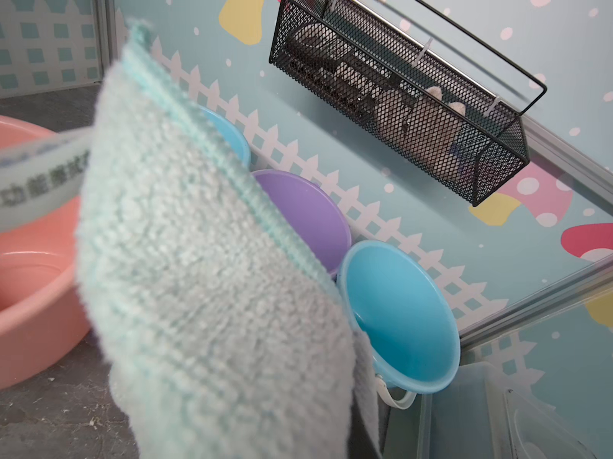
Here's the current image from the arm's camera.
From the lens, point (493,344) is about 644 millimetres away.
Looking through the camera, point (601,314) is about 467 millimetres away.
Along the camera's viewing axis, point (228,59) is 620 millimetres out.
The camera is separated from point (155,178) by 50 millimetres.
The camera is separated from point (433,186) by 561 millimetres.
